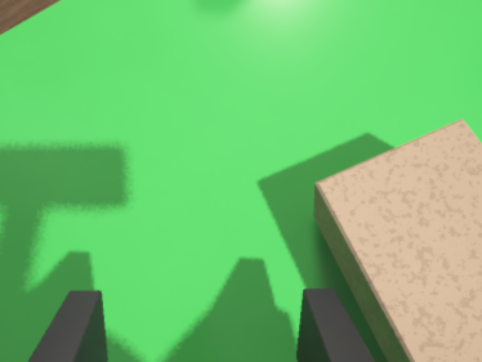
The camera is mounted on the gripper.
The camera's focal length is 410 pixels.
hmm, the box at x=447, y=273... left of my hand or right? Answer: Right.
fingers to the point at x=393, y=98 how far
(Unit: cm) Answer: 10.9 centimeters.
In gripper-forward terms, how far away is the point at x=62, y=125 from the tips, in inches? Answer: 3.7 inches.
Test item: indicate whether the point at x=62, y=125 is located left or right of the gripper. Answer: Left.
